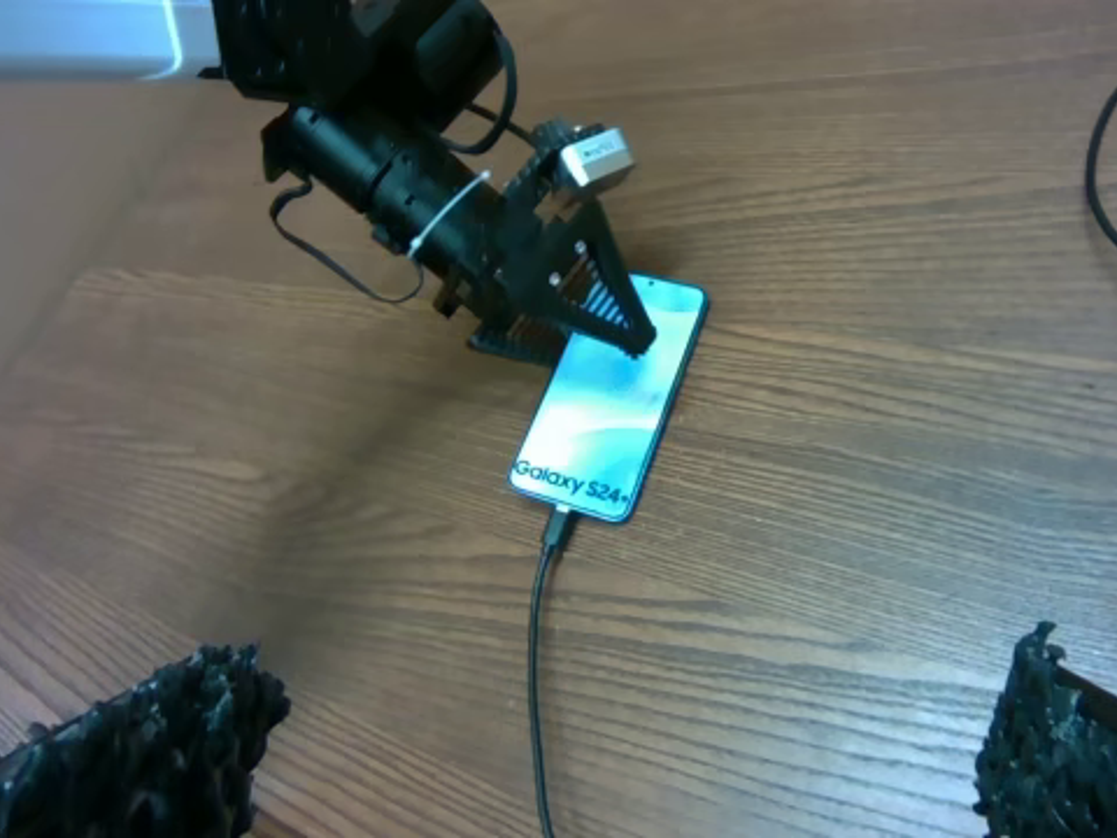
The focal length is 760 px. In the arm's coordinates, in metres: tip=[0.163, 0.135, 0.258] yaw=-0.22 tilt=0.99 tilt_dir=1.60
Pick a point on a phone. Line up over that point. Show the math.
Phone: at (587, 450)
Where the gripper would land: (865, 797)
Offset right in the picture: about -0.133 m
Offset up in the picture: about 0.186 m
Picture right, in the arm's axes = (cos(yaw), sin(yaw)) = (cos(-0.22), sin(-0.22)) = (0.976, -0.218)
Picture up, in the arm's axes = (-sin(yaw), cos(yaw)) = (0.218, 0.976)
Move = offset right * picture right + offset up * picture up = -0.133 * (0.976, -0.218) + 0.186 * (0.218, 0.976) = (-0.089, 0.211) m
Target = tip + move = (0.163, 0.135) + (-0.089, 0.211) = (0.074, 0.346) m
Distance to move = sqrt((-0.089)^2 + 0.211^2) = 0.229 m
Lined up before moving (within 0.02 m)? 0.229 >= 0.02, so no
